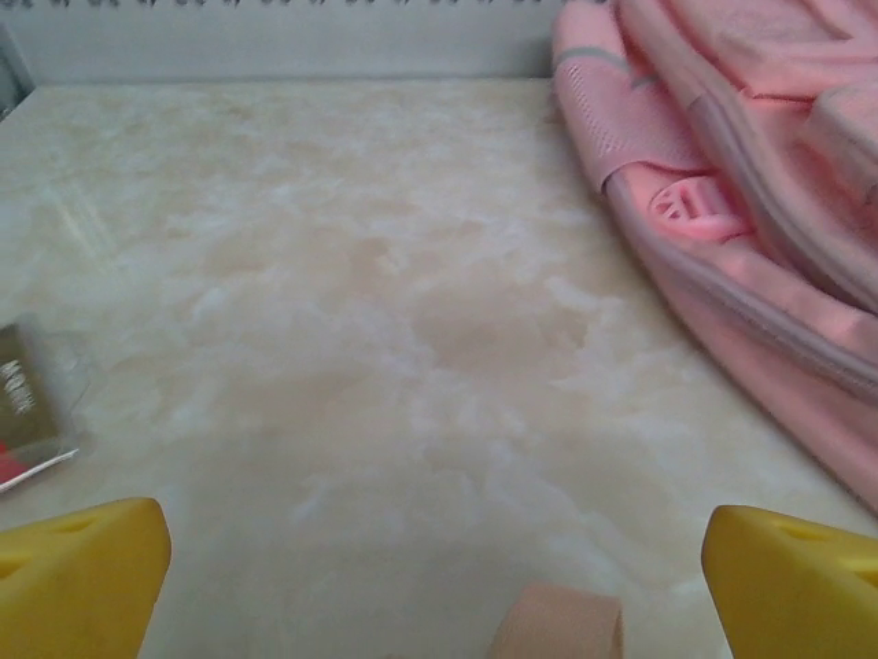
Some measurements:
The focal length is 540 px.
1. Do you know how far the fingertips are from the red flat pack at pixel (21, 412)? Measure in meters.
0.171 meters
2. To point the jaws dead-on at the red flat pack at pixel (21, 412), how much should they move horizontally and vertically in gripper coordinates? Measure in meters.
left: 0.144 meters and down: 0.034 meters
